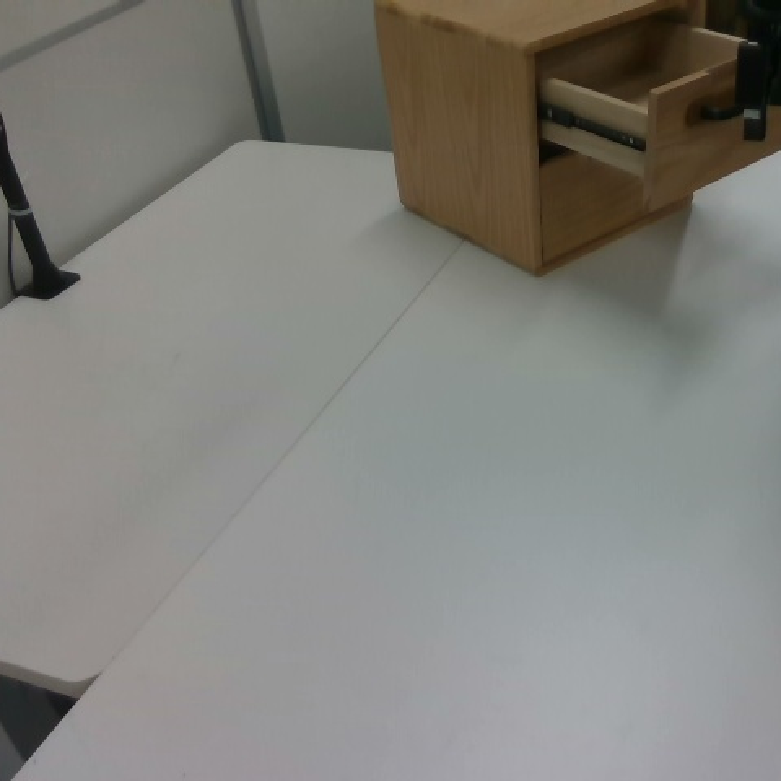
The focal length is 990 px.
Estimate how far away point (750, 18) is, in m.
0.963
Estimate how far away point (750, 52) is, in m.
0.951
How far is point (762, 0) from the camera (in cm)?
94.7
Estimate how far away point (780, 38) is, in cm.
98.2
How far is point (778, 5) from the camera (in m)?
0.946
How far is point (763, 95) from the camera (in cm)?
98.4
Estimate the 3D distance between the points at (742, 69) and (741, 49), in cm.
1.8
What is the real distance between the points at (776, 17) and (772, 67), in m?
0.055
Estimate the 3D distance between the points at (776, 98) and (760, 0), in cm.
15.2
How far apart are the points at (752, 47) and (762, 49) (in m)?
0.010
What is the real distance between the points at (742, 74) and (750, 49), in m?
0.024
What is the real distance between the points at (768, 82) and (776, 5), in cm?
7.2
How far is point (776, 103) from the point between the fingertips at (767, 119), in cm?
4.3
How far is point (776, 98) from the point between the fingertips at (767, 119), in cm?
4.4
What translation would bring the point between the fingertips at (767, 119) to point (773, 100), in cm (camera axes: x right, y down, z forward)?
1.5, -2.9, 2.9
